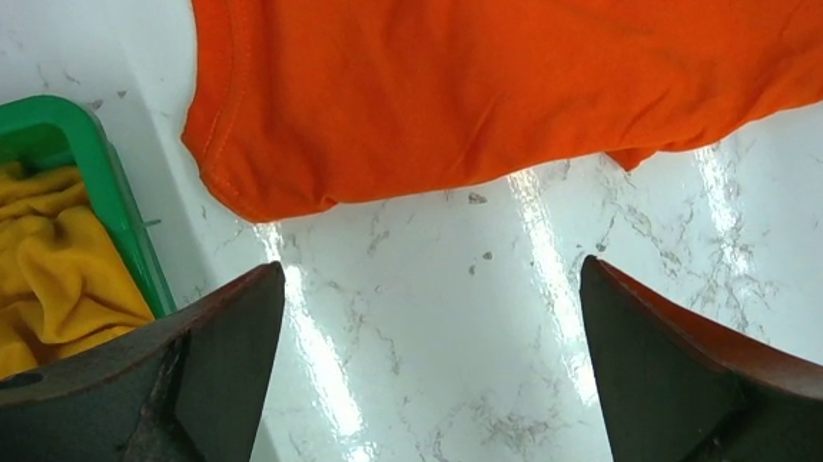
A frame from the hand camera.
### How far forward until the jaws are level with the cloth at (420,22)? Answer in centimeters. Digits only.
18.9

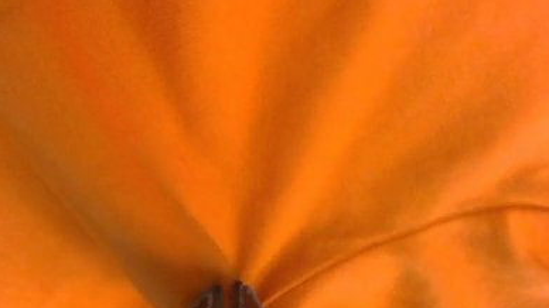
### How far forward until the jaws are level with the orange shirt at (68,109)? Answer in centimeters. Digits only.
0.8

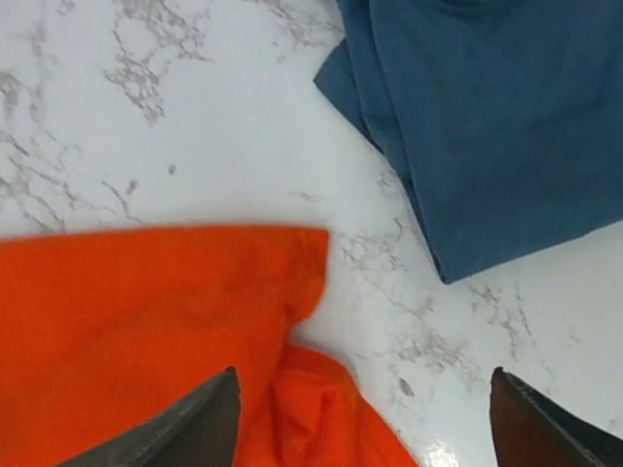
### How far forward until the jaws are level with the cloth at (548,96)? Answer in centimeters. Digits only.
23.6

